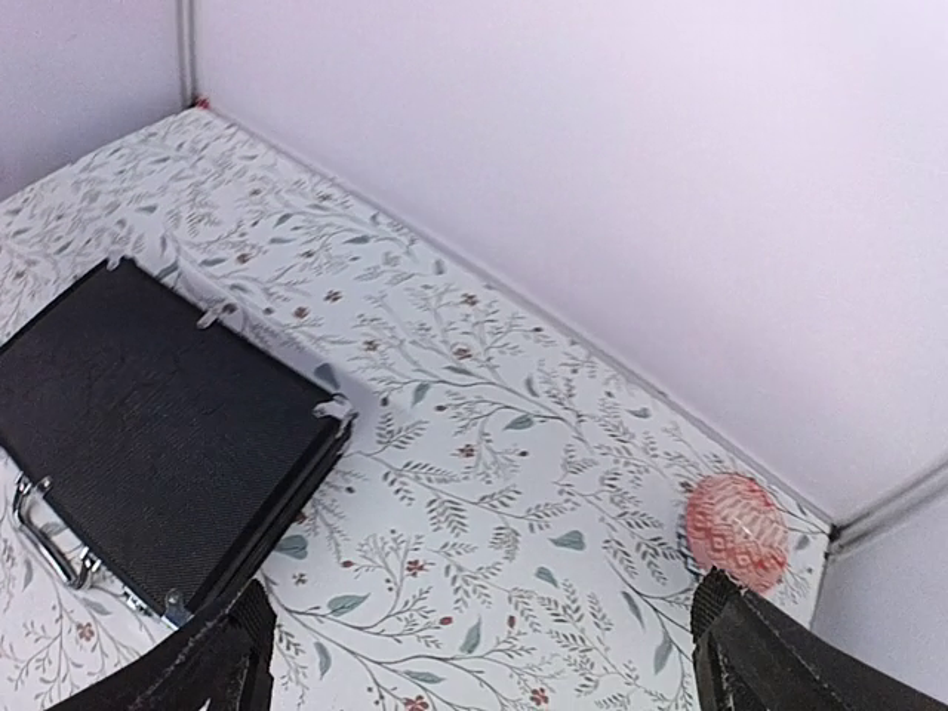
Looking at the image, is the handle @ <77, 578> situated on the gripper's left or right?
From what I can see, left.
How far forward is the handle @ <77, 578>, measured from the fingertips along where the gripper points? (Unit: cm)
About 11.2 centimeters, forward only.
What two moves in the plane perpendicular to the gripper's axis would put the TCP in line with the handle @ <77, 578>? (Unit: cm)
It's 30.2 centimeters left and 18.2 centimeters down.
